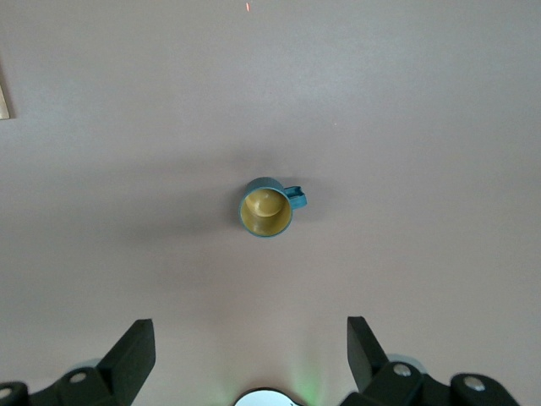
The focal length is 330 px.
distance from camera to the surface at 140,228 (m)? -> Looks like 0.602 meters.
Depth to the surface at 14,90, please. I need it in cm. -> About 53.5 centimeters from the camera.
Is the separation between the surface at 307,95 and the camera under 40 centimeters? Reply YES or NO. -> NO.
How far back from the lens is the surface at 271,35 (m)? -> That's 0.517 meters.
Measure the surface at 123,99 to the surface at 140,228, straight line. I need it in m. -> Best guess: 0.228 meters.
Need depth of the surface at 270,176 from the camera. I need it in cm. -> I'd say 57.9 centimeters.
